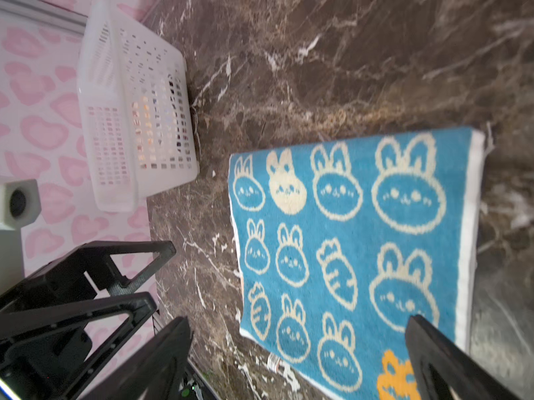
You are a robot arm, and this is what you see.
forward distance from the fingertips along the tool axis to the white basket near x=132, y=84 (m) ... 0.25
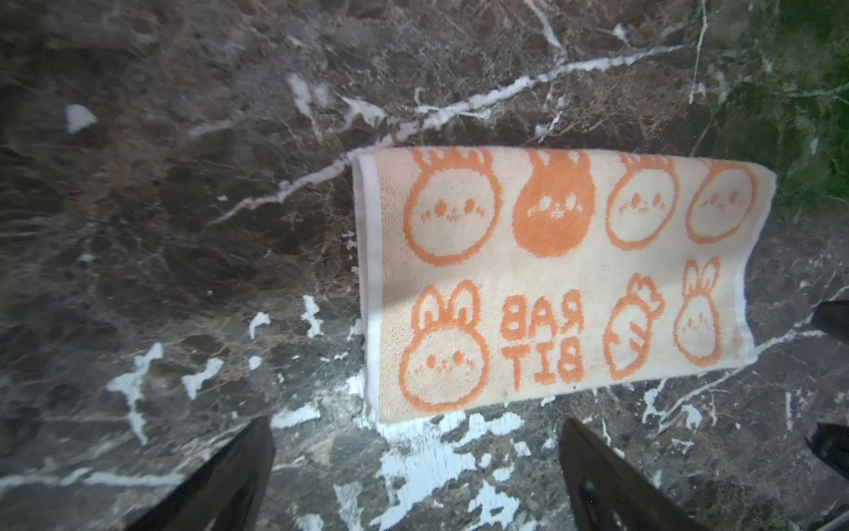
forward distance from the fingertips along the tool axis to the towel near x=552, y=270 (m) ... 0.09
